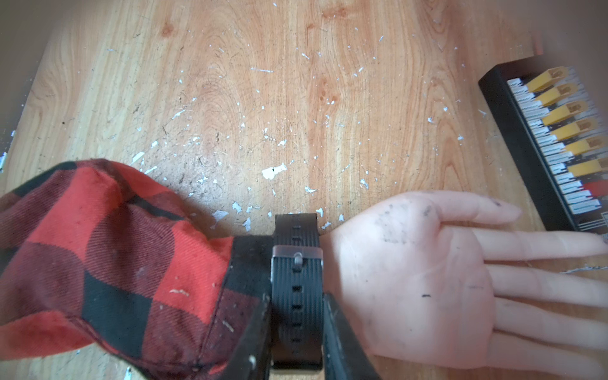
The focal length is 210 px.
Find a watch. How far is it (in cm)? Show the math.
Location: (296, 265)
Opposite edges: (271, 292), (322, 292)
Size in pixels = 322 - 271 = 51 px
Real size ~ 2.1 cm
Depth = focal length * real size / size in pixels = 210 * 2.1 / 51 = 8.6 cm
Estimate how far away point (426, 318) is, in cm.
11.3
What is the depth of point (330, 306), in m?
0.085
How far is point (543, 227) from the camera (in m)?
0.165
